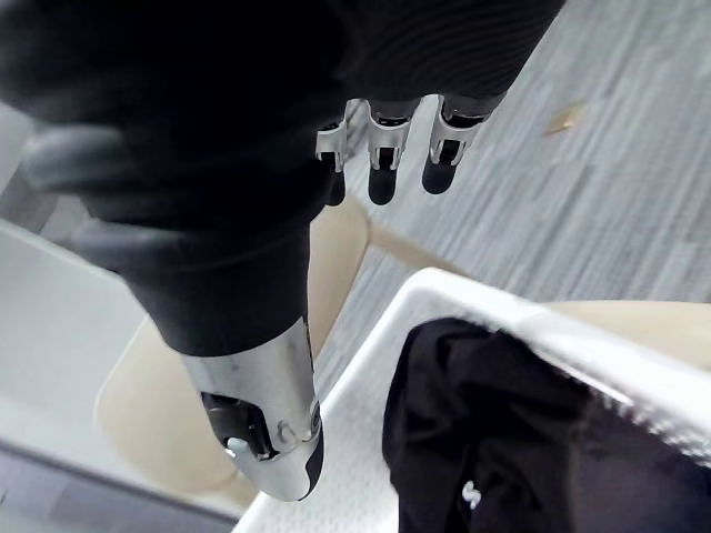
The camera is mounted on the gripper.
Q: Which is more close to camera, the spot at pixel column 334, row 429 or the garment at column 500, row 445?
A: The garment at column 500, row 445.
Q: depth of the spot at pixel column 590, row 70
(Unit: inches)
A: 40.1 inches.
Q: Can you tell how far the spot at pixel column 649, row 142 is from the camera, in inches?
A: 29.4 inches.
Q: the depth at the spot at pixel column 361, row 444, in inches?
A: 11.2 inches.
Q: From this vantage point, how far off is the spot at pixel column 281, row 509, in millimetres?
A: 290 millimetres.
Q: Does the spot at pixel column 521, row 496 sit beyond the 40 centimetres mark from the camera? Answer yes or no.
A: No.
